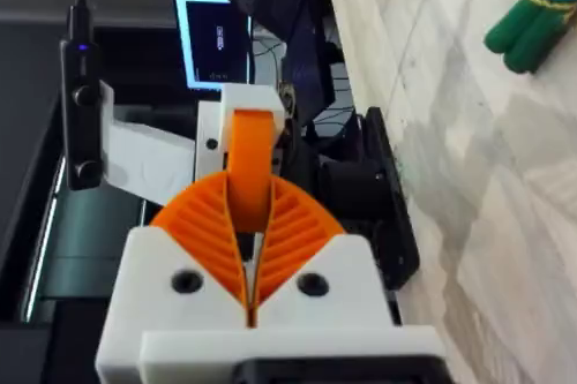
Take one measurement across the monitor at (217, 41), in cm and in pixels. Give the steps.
True size ≈ 36.3 cm
Edge pixels: (181, 41), (248, 41)
Apparent size = 248 - 181 = 67 px
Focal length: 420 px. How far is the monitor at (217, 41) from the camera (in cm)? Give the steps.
Distance = focal length × true size / apparent size = 420 × 36.3 / 67 = 227.6 cm
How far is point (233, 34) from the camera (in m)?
2.232
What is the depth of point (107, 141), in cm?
35.0
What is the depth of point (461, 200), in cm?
32.0
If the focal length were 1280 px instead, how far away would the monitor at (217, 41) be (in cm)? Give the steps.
Distance = focal length × true size / apparent size = 1280 × 36.3 / 67 = 693.5 cm
